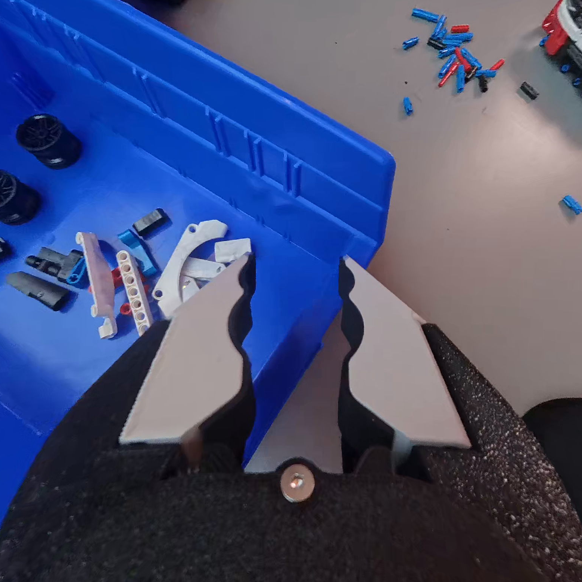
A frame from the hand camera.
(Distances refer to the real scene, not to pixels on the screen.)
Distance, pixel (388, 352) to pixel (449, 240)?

16.8 cm.

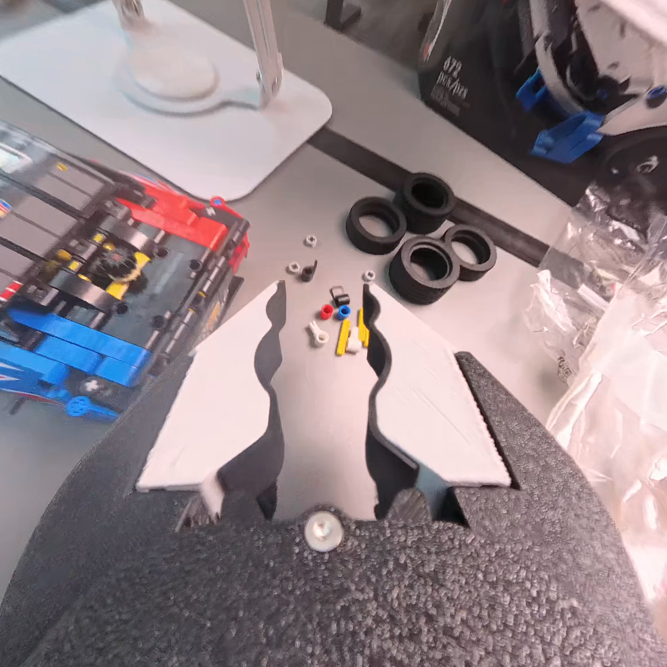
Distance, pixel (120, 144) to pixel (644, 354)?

36.4 cm.

